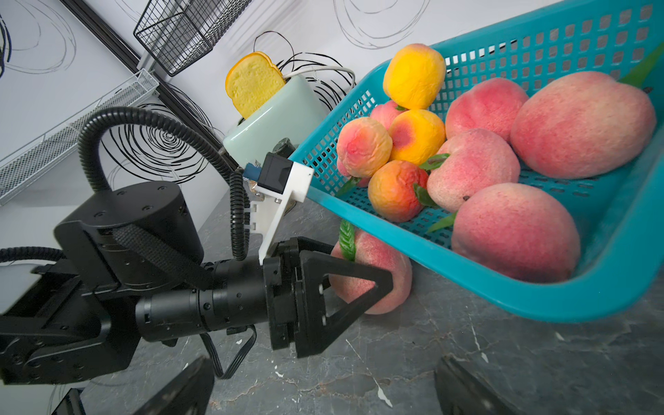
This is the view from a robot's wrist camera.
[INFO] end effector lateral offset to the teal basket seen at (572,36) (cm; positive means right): 22.0
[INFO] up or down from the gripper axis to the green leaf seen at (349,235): down
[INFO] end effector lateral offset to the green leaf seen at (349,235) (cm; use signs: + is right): 2.1
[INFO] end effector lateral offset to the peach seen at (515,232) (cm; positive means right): 11.7
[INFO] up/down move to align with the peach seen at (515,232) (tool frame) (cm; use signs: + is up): 1.0
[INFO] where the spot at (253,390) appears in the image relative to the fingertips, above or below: below
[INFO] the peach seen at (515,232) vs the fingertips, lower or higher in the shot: higher
